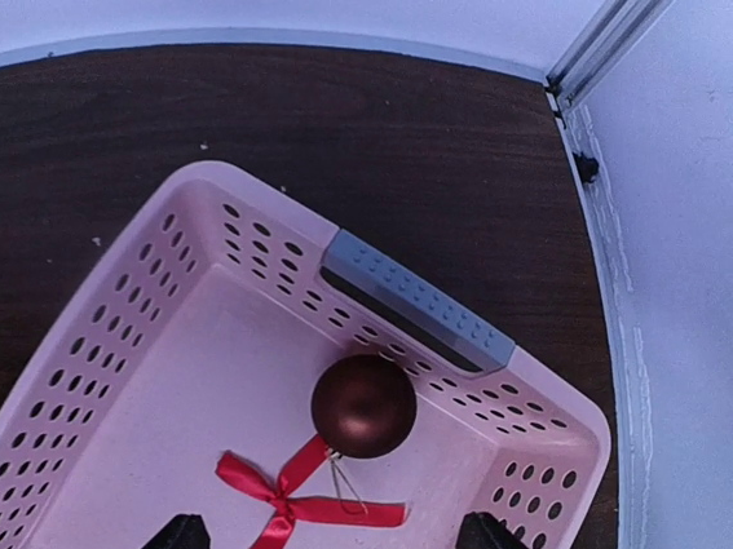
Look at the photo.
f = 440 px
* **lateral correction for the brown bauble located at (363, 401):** right
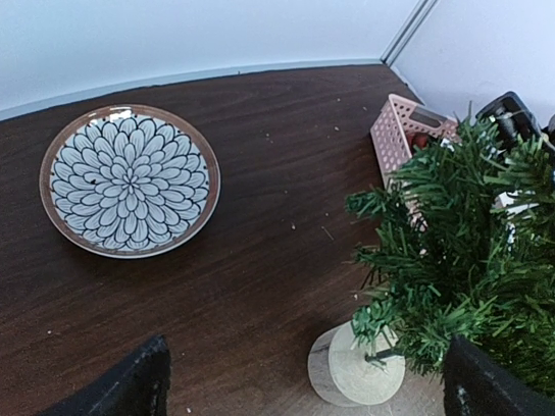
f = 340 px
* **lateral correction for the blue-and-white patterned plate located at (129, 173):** left
